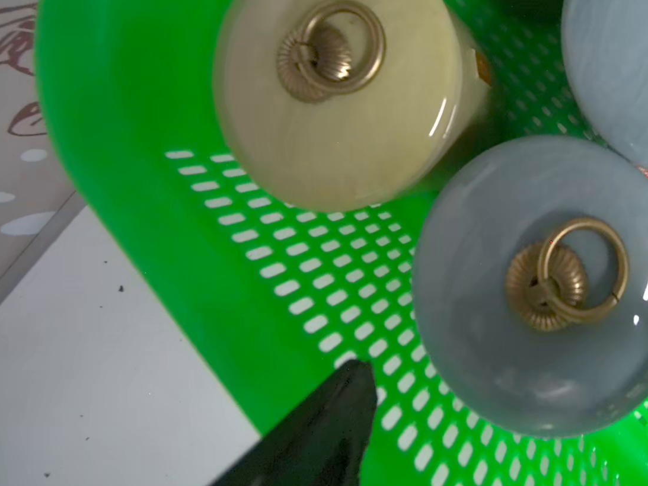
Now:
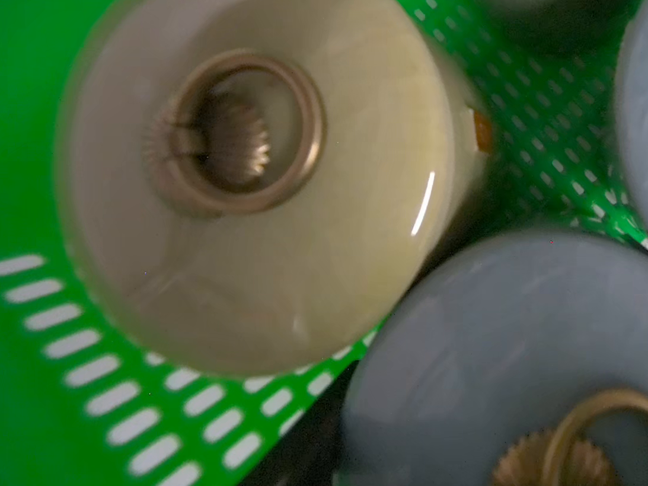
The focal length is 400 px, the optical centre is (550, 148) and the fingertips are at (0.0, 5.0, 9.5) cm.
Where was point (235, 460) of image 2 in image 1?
[333, 302]
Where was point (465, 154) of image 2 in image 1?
[470, 78]
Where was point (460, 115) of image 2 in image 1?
[466, 50]
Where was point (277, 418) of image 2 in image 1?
[355, 284]
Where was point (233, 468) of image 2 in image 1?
[332, 306]
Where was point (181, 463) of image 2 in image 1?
[301, 295]
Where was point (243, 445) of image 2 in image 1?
[336, 295]
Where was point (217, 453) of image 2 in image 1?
[322, 295]
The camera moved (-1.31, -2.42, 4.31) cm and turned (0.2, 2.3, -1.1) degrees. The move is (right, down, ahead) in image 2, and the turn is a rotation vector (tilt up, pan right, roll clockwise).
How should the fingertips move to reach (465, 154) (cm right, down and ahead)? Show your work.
In image 1: (470, 78)
Lens distortion: small, but non-square pixels can throw off triangulation
Depth by eye ≈ 8.5 cm
Right of the camera = (x - centre x) * depth / focal length = (465 - 550) * 8.5 / 400 = -1.8 cm
Down from the camera = (y - centre y) * depth / focal length = (154 - 148) * 8.5 / 400 = 0.1 cm
From the fingertips = (right, down, depth) - fingertips = (-1.8, 0.1, 8.5) - (0.0, 5.0, 9.5) = (-1.8, -4.9, -1.0) cm
Would the fingertips close on that exact spot? no
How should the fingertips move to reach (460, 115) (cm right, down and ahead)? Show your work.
In image 1: (466, 50)
Lens distortion: small, but non-square pixels can throw off triangulation
Depth by eye ≈ 8.5 cm
Right of the camera = (x - centre x) * depth / focal length = (460 - 550) * 8.5 / 400 = -1.9 cm
Down from the camera = (y - centre y) * depth / focal length = (115 - 148) * 8.5 / 400 = -0.7 cm
From the fingertips = (right, down, depth) - fingertips = (-1.9, -0.7, 8.5) - (0.0, 5.0, 9.5) = (-1.9, -5.7, -1.0) cm
Would the fingertips close on that exact spot? no
